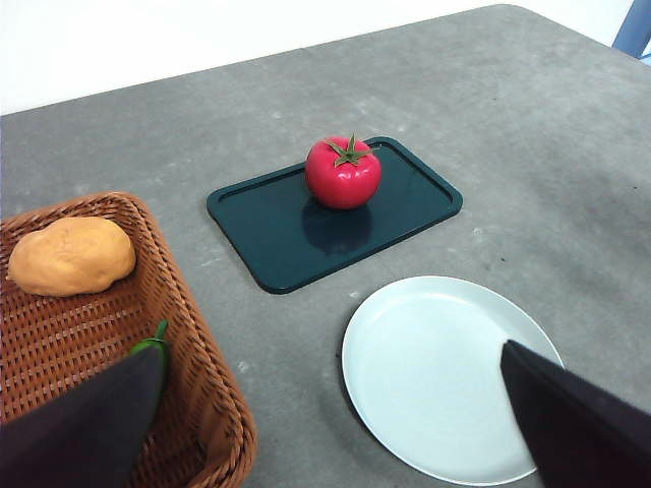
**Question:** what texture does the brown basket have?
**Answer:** Woven, wicker-like

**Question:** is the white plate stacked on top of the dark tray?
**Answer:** No, the plate is sitting directly on the gray table.

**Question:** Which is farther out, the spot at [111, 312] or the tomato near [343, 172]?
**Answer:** The tomato near [343, 172]

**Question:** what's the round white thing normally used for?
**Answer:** It's a plate, normally used for serving or holding food.

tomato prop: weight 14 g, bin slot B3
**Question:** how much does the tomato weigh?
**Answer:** The tomato weighs 14 g.

